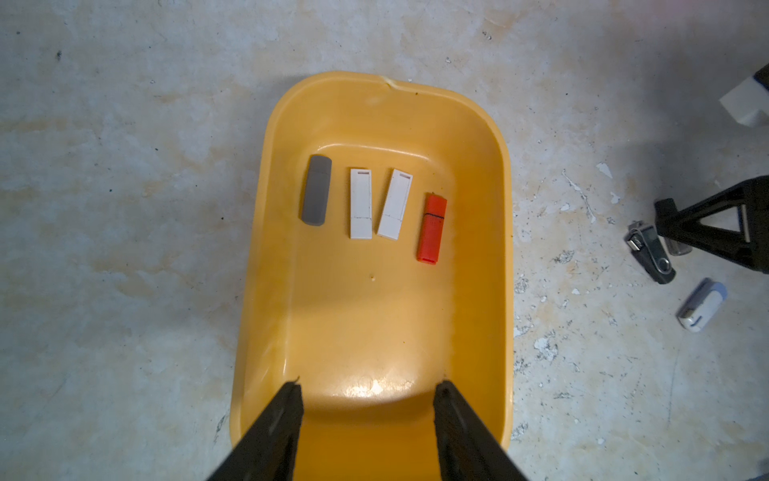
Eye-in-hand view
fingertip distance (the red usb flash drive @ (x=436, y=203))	0.173 m
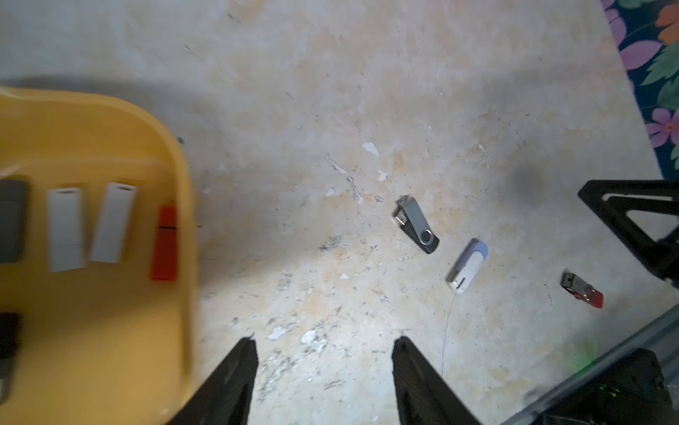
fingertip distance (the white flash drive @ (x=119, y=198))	0.197 m
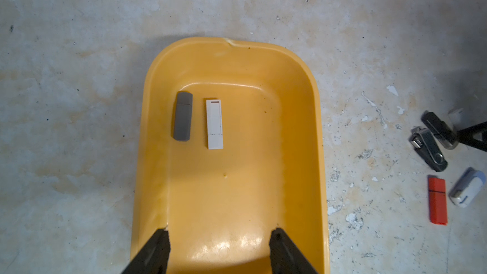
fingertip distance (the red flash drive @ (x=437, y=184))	0.322 m
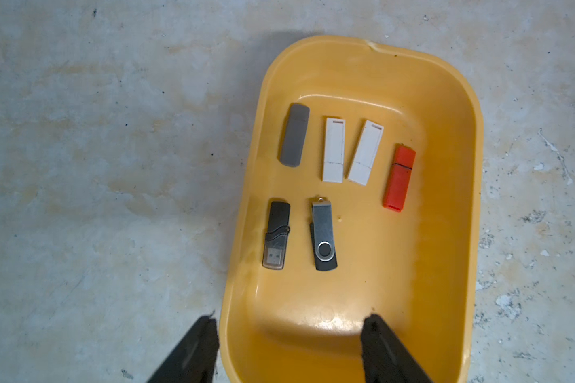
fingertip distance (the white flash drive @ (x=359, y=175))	0.171 m
